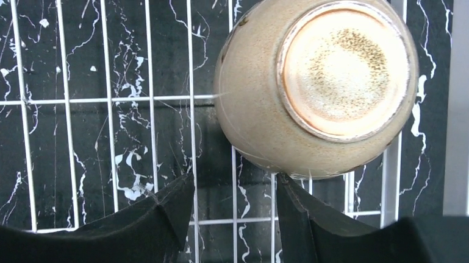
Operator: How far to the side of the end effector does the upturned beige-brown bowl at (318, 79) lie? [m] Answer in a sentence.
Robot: Seen from the wrist camera, the upturned beige-brown bowl at (318, 79) is offset from the fingertips by 0.038 m right.
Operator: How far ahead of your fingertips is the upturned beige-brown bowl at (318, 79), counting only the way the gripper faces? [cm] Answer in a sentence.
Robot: For the fingertips to be even with the upturned beige-brown bowl at (318, 79), the arm must advance 1.1 cm.
